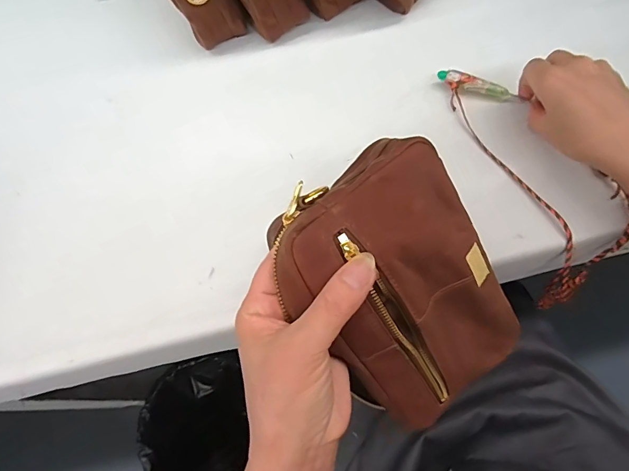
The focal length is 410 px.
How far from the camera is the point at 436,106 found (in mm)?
411

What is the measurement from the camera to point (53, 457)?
1711 mm

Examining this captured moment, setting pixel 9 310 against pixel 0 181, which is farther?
pixel 0 181

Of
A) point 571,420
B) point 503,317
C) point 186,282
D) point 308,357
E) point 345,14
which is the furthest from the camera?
point 345,14

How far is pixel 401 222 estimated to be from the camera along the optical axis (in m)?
0.228

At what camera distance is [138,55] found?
1.588 feet

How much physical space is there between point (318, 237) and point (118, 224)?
0.249 m

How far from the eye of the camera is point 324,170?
1.232ft

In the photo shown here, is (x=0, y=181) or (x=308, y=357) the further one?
(x=0, y=181)

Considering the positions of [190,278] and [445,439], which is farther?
[445,439]

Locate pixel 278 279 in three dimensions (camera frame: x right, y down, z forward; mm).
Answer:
(-20, 26, 241)

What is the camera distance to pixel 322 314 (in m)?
0.211

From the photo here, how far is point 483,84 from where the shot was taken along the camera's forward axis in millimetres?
395

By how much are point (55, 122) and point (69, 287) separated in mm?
190

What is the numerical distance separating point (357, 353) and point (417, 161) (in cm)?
12.0

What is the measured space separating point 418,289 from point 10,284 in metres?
0.353

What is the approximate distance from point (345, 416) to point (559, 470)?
0.323m

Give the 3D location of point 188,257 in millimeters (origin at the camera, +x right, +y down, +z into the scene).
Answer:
(-111, 20, 375)

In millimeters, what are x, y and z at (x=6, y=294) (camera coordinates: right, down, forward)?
(-264, 51, 375)

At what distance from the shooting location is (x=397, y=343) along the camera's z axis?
244 millimetres

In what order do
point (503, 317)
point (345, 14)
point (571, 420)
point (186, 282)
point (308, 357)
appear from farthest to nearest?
point (345, 14) → point (571, 420) → point (186, 282) → point (503, 317) → point (308, 357)

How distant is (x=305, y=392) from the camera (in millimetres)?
209

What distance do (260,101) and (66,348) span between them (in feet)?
0.932
